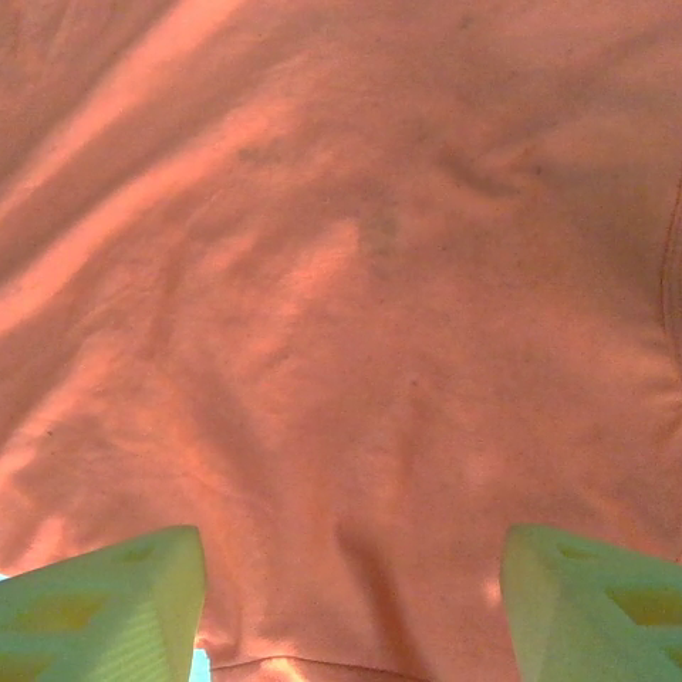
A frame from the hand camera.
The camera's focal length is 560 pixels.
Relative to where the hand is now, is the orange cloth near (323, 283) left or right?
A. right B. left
B

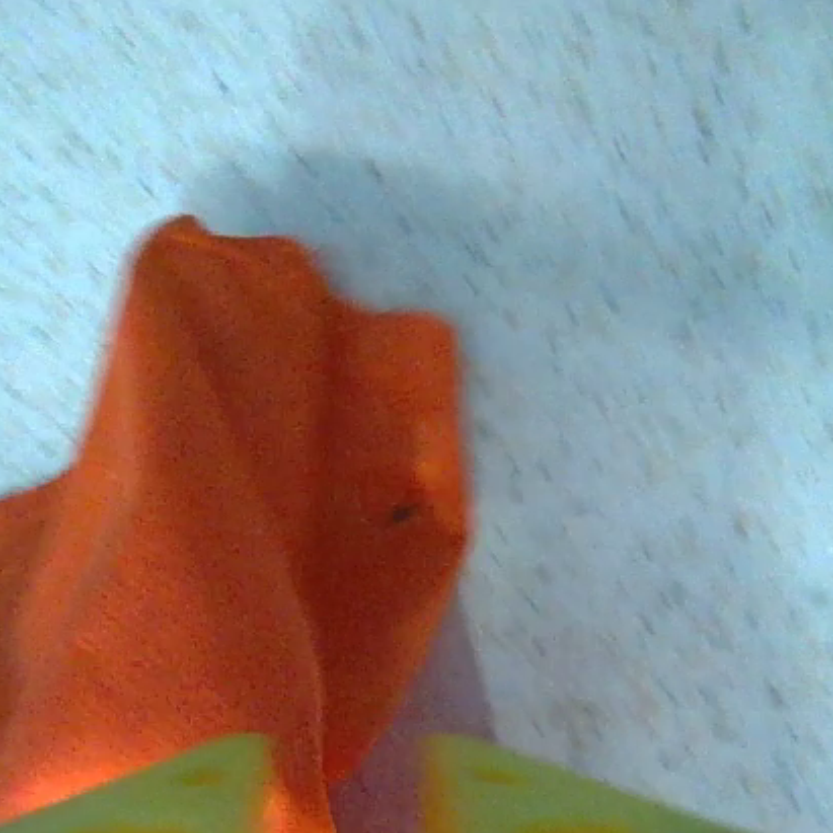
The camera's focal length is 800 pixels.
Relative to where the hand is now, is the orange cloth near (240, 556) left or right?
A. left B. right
A

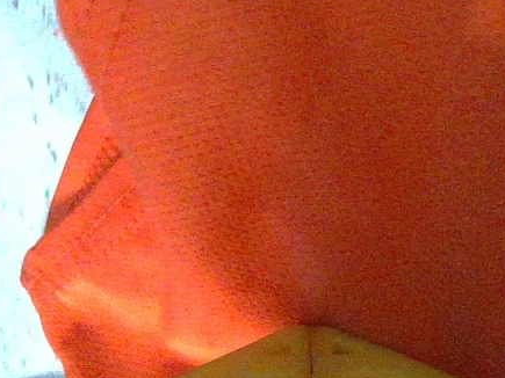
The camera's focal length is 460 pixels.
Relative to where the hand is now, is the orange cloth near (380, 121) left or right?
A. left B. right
B

